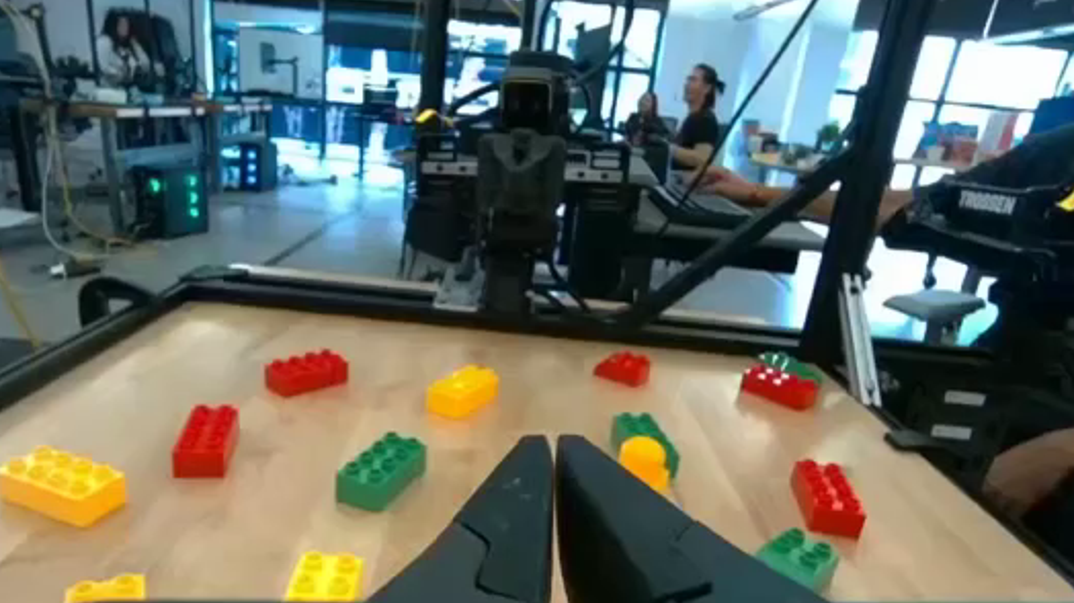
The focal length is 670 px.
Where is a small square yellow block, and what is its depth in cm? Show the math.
Position in the image: (328, 573)
Edges: (292, 577), (359, 577)
Span in pixels = 359 − 292 = 67 px
Real span ≈ 3.3 cm
Depth = focal length × real span ÷ span in pixels = 670 × 3.3 ÷ 67 = 33.0 cm
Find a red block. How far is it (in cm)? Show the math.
Position in the image: (824, 495)
Edges: (802, 510), (854, 490)
Span in pixels = √((854 − 802)² + (510 − 490)²) = 56 px
Real span ≈ 3.9 cm
Depth = focal length × real span ÷ span in pixels = 670 × 3.9 ÷ 56 = 46.7 cm
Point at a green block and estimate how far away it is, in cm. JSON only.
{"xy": [378, 474], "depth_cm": 42.0}
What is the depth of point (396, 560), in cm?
37.2
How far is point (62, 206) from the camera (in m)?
4.373
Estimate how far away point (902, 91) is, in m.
0.659
